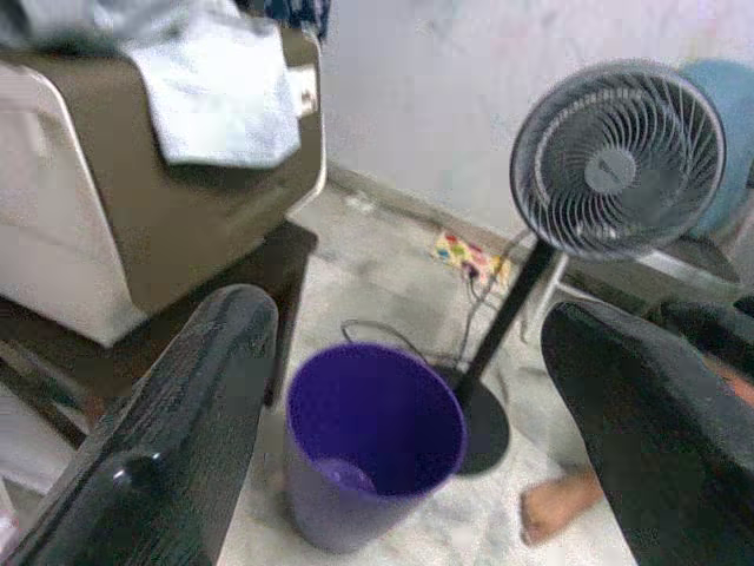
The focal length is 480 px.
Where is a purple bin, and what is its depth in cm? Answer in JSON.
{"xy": [375, 423], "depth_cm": 90.5}
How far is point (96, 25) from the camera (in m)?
0.348
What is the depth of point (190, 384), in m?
0.066
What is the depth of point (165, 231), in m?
0.408
